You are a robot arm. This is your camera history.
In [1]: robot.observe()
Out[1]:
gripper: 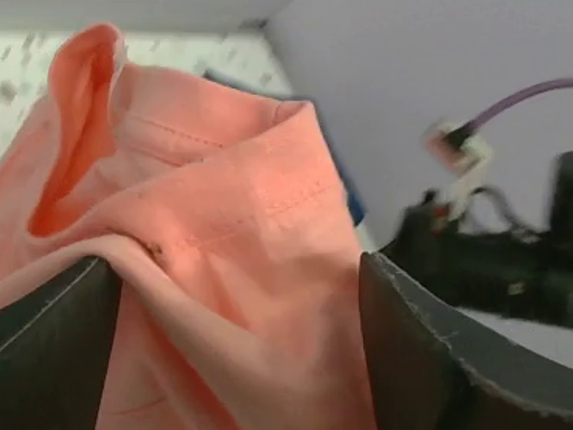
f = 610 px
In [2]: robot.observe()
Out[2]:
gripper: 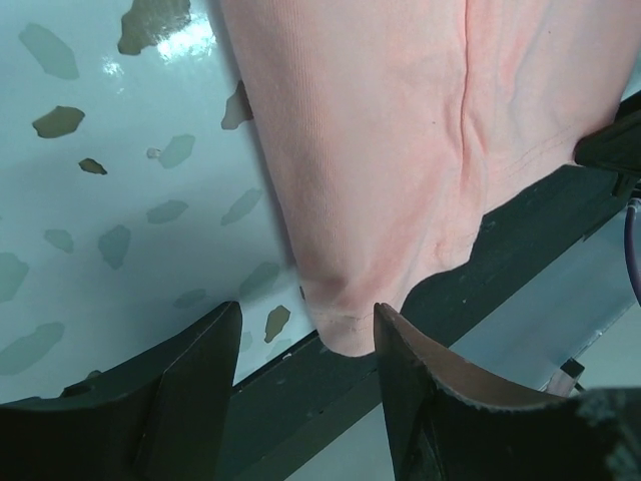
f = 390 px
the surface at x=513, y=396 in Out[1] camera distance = 7 cm
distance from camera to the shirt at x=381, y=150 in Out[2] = 14 cm
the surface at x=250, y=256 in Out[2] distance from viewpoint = 14 cm
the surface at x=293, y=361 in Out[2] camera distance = 19 cm
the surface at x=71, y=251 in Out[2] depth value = 10 cm
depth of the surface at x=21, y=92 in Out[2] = 8 cm
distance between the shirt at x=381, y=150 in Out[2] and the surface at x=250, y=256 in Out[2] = 6 cm
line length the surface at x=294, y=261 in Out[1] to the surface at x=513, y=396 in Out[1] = 9 cm
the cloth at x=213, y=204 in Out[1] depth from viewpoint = 15 cm
